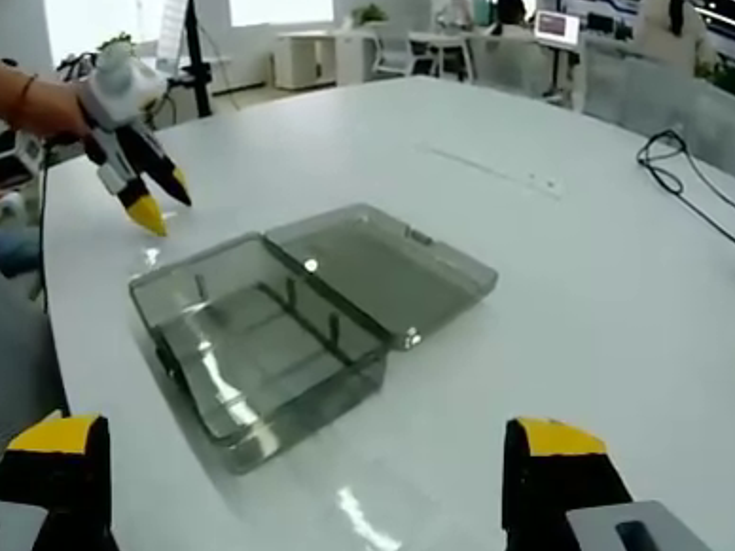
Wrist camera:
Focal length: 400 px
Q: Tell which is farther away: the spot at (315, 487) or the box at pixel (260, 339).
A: The box at pixel (260, 339) is deeper.
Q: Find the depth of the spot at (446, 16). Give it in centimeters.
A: 353.2 cm.
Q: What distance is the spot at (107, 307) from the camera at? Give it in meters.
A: Looks like 0.298 m.
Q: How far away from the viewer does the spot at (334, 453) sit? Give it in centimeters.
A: Somewhere near 21.2 cm.
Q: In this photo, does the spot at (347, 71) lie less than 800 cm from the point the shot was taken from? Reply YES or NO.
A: YES
